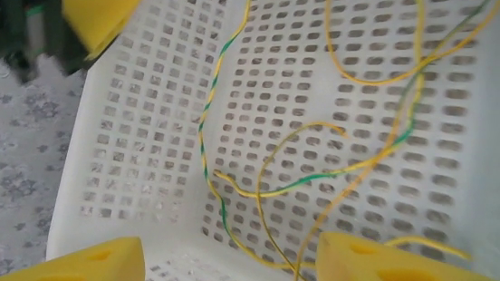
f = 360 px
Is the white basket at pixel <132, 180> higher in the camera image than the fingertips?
Yes.
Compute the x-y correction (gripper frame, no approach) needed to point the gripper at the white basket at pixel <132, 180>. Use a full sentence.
In the end effector's frame, pointing the fingers straight at the white basket at pixel <132, 180> calls for a shift of 7.1 cm left and 8.6 cm down.
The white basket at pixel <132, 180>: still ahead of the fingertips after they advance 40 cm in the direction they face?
No.
